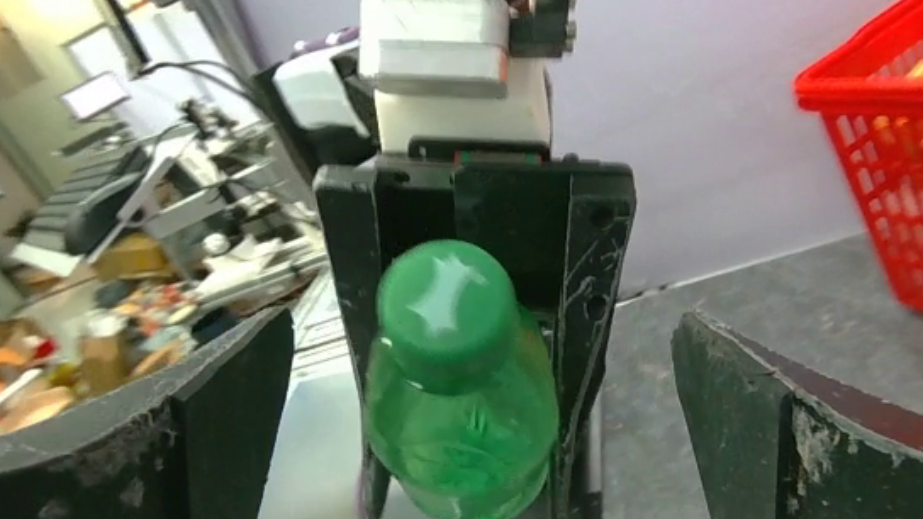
I'm trying to figure out where the green bottle is compared to the tips of the gripper fingers. Can you give me x, y, z in inches? The axes follow the camera: x right, y down, z forward. -0.2, 0.8, 0.3
